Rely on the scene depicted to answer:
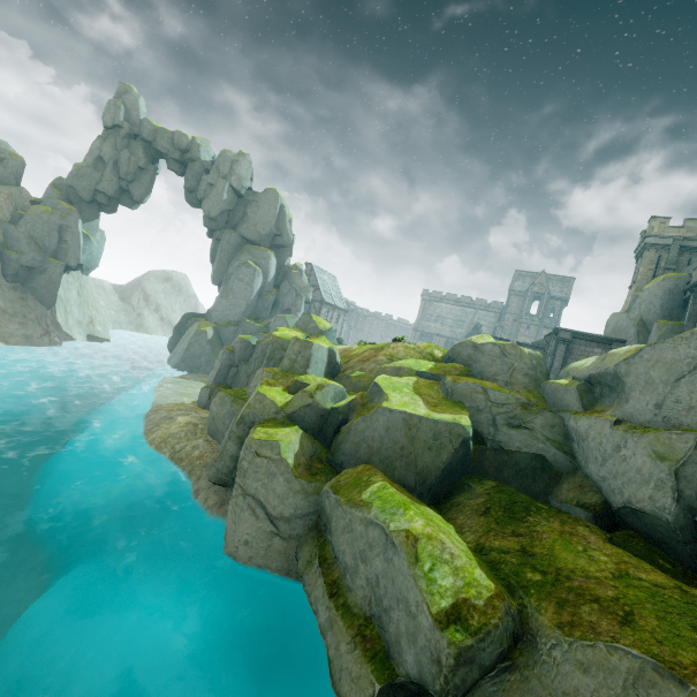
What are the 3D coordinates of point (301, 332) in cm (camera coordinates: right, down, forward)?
(-355, -122, 2783)

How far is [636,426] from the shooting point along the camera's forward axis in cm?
1032

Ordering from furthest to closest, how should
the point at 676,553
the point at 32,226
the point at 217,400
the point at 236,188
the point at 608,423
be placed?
1. the point at 236,188
2. the point at 32,226
3. the point at 217,400
4. the point at 608,423
5. the point at 676,553

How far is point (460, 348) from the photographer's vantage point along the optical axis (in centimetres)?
1817

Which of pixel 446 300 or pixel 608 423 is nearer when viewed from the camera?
pixel 608 423

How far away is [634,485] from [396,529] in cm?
633

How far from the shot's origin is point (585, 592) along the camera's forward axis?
7.39 meters

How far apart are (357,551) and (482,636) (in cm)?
372

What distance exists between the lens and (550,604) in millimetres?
7313

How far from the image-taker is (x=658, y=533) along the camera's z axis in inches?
360

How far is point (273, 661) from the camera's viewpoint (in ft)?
35.4

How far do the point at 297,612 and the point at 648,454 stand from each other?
1119 centimetres

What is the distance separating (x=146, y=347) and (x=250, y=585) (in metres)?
62.7

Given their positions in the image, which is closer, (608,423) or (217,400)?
(608,423)

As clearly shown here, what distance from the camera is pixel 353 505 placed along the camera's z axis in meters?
10.4

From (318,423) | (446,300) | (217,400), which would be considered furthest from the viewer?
(446,300)

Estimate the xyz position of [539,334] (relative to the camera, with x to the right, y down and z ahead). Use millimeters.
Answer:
(32959, -2392, 63217)

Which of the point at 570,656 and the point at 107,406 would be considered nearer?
the point at 570,656

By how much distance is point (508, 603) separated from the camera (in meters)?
6.97

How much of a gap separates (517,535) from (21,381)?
38.0 m

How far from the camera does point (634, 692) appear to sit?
19.0 feet

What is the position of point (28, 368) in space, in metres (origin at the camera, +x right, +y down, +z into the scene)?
(-28.71, 1.75, 33.31)

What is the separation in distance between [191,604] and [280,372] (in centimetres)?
957
